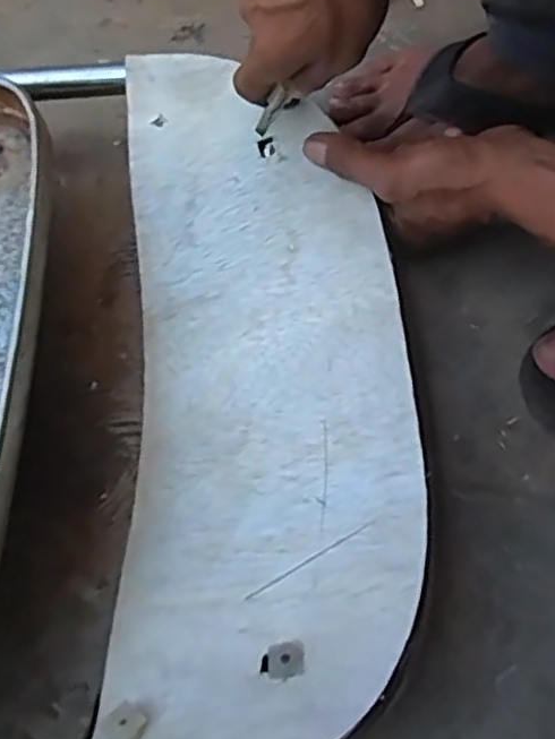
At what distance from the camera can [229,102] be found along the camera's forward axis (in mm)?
469

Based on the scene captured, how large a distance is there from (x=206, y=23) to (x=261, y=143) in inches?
8.20

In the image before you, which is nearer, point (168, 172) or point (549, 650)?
point (549, 650)

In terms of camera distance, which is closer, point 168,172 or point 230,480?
point 230,480

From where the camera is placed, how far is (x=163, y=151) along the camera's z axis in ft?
1.566

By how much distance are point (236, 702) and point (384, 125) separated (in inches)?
14.62

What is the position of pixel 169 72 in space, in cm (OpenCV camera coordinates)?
(-7.0, -19.2, 46.8)

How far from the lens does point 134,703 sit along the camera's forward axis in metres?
0.356

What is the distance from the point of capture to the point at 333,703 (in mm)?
336

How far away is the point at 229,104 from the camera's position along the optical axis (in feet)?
1.541

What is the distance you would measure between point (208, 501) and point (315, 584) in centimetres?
7.6

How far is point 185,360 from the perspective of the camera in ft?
1.517

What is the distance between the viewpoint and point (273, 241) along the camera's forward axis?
0.465m

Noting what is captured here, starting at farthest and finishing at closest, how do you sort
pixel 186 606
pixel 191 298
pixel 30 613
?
pixel 191 298
pixel 30 613
pixel 186 606

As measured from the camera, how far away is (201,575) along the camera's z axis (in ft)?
1.290

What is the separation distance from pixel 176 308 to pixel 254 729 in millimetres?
237

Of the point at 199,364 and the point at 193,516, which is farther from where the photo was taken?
the point at 199,364

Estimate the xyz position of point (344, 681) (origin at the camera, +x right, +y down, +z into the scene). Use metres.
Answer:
(0.029, 0.130, 0.341)

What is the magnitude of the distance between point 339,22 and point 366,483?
23.3cm

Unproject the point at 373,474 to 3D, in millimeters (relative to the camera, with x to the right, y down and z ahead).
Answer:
(50, 52, 399)

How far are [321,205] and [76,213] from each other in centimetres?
18.2

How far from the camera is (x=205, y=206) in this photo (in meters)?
0.475

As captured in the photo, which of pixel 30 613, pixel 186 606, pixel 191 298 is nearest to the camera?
pixel 186 606
